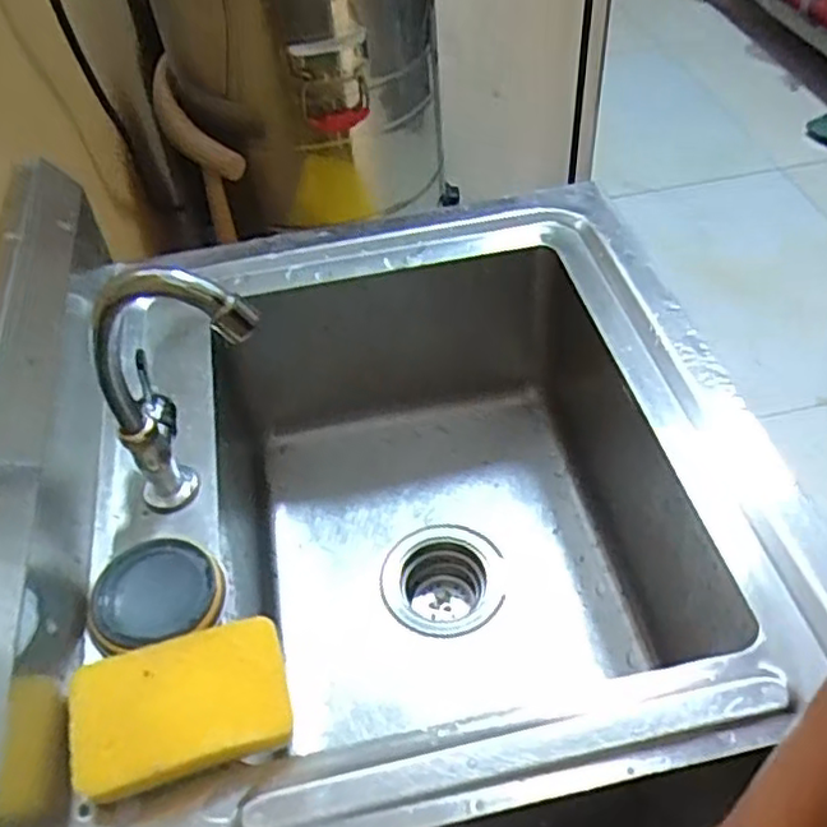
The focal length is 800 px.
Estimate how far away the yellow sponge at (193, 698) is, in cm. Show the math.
Opposite edges: (68, 745), (287, 680)
True span ≈ 12.4 cm
Apparent span = √((287 − 68)² + (745 − 680)²) = 228 px
Depth = focal length × true span ÷ apparent span = 800 × 12.4 ÷ 228 = 43.5 cm
